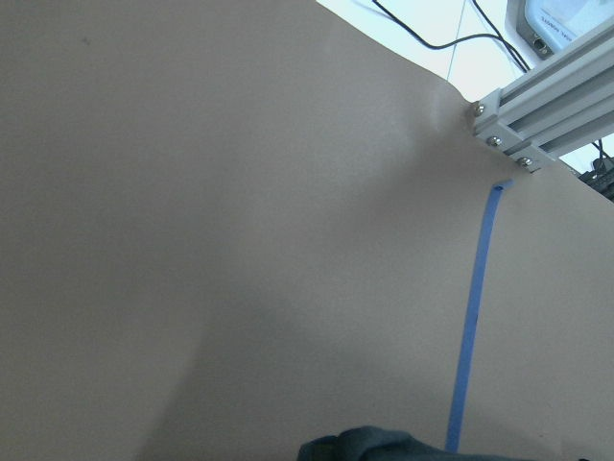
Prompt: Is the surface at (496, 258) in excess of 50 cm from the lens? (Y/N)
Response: N.

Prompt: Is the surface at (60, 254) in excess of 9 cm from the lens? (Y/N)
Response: Y.

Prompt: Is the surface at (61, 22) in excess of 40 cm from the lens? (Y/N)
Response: N.

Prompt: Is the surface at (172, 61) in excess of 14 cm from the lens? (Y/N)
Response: Y.

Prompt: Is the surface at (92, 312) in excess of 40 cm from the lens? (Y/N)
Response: N.

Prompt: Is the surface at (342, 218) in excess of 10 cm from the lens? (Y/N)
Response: Y.

